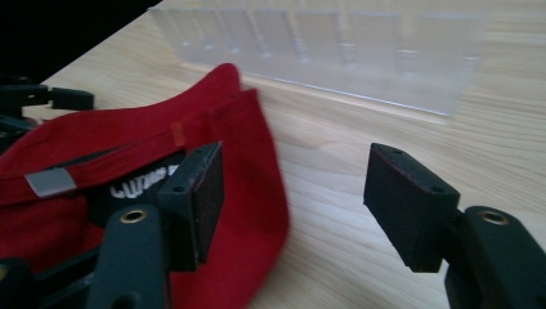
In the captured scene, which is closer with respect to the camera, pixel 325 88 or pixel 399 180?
pixel 399 180

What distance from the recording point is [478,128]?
169 millimetres

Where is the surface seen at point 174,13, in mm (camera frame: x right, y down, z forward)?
(-93, -138, 269)

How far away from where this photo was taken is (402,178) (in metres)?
0.08

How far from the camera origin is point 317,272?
0.472 ft

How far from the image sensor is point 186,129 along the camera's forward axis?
0.22 meters

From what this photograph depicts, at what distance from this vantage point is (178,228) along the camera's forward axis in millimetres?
70

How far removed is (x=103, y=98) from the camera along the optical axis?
13.34 inches

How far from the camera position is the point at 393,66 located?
17.4 cm

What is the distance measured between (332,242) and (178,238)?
0.10 metres

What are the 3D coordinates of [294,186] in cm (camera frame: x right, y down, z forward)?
(1.6, 2.0, 18.1)

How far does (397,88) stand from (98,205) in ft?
0.73

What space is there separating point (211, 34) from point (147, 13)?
331 mm

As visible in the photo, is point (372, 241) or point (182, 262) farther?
point (372, 241)

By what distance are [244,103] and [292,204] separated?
0.08 m

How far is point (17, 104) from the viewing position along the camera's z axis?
0.27m

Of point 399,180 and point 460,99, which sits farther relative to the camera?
point 460,99
